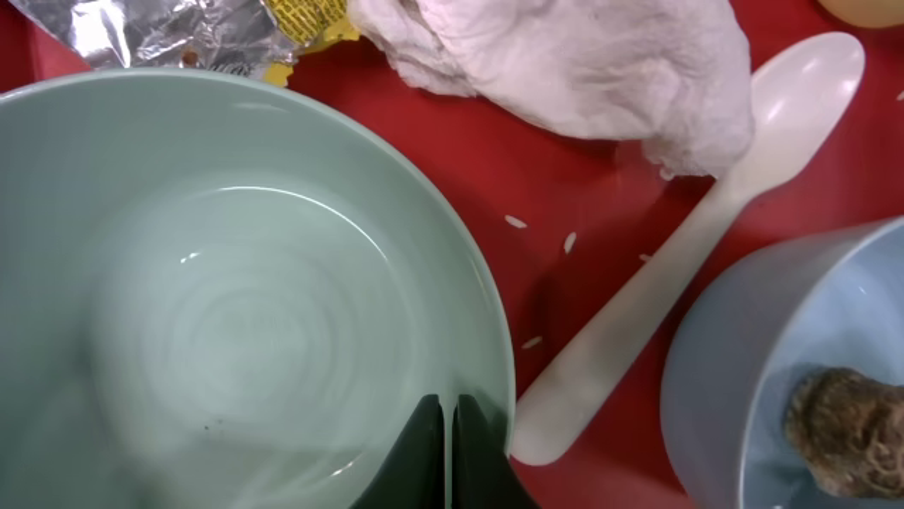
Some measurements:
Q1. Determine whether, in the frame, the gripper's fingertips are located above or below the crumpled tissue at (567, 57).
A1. below

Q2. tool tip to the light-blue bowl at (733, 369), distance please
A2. 0.070 meters

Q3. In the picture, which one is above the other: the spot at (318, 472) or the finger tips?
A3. the finger tips

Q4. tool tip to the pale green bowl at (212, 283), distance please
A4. 0.071 meters

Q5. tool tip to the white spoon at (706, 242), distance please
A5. 0.094 meters

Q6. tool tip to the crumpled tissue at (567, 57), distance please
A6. 0.090 meters

